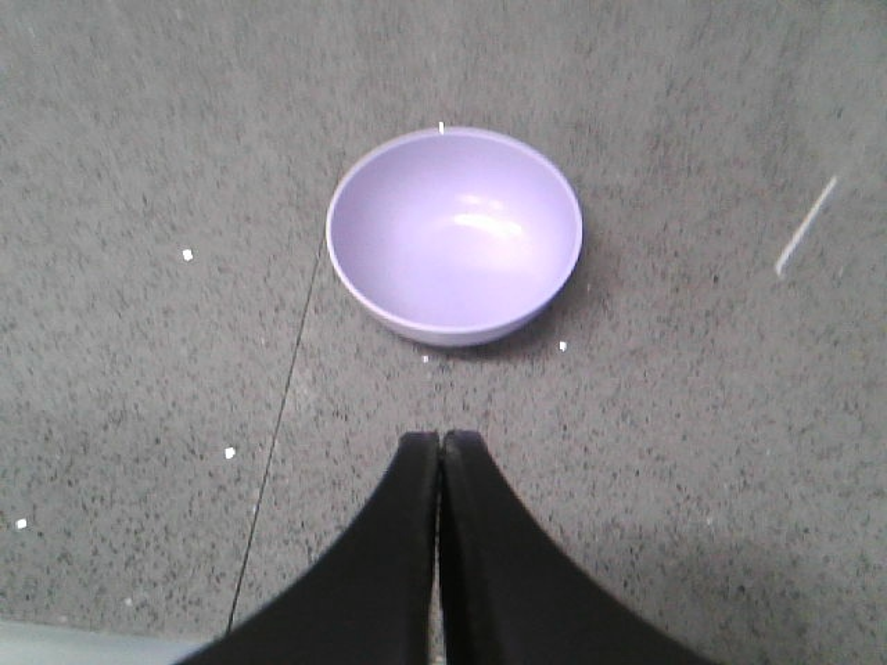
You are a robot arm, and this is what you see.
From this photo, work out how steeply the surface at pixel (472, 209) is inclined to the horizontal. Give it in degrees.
36 deg
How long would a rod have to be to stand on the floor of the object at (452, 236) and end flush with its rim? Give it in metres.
0.047 metres
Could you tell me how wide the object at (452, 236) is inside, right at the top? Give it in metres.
0.125 metres
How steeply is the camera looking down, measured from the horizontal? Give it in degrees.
61 deg
